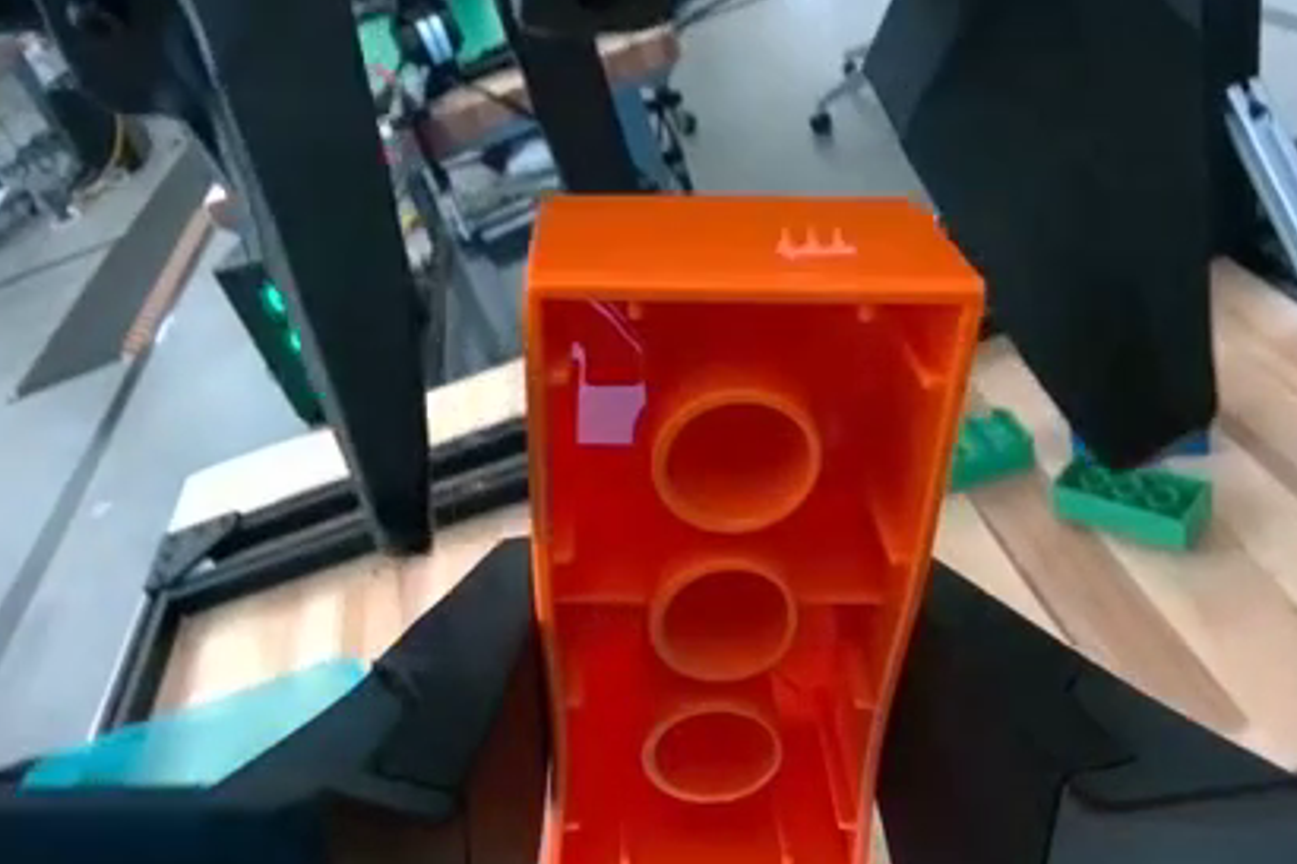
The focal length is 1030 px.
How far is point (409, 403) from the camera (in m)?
0.102
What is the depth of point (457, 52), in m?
1.451
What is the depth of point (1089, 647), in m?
0.444
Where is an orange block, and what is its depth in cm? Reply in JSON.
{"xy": [735, 571], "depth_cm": 9.0}
